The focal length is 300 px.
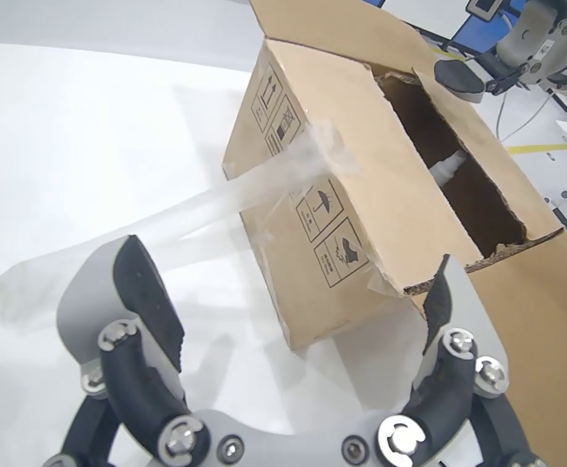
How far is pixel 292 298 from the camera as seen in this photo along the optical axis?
0.270m

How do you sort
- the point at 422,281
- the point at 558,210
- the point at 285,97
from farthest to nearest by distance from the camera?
the point at 558,210, the point at 285,97, the point at 422,281

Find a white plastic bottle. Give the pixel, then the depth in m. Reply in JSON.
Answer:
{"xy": [447, 167], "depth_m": 0.339}

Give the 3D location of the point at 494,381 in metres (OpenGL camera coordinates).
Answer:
(0.054, -0.038, -0.070)

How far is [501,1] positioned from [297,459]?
1.462 ft

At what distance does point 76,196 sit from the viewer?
0.286 meters

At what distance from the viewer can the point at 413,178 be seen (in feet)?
0.757

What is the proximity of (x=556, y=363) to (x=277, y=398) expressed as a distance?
219 mm

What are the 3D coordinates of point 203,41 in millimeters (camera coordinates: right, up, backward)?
(-417, 1004, -1545)

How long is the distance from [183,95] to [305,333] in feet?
1.168

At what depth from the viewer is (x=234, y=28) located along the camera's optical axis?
173.1 cm

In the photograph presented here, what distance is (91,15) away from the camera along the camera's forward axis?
1309mm

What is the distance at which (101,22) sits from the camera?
4.288 ft

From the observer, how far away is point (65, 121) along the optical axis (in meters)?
0.320

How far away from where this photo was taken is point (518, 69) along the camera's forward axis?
0.860 feet

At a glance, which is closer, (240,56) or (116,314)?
(116,314)

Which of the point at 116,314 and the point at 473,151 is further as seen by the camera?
the point at 473,151

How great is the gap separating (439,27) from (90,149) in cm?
386.6
